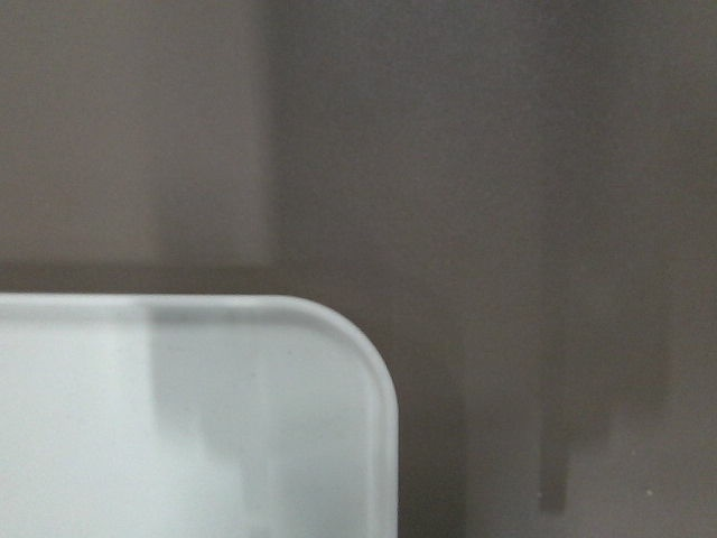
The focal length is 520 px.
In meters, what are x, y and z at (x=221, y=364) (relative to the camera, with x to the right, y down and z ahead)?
(-0.044, 0.031, 0.165)

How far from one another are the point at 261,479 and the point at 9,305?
3.90 inches

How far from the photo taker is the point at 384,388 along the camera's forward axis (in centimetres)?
16.0

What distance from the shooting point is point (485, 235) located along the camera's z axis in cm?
15.4

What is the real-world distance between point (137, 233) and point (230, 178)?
0.115 ft

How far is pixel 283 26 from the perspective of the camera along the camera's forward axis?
6.02 inches

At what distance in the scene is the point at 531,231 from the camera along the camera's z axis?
15.3 cm

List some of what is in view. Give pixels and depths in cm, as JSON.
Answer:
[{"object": "cream tray", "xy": [168, 426], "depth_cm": 16.9}]

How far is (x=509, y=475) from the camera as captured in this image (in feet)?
0.529

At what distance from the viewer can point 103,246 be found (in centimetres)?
16.6

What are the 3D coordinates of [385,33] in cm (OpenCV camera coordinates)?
(0.8, -6.8, 15.0)

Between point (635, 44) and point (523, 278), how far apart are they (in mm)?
72

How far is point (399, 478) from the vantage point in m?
0.165

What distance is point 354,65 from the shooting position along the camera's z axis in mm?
152

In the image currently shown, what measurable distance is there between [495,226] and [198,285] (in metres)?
0.094
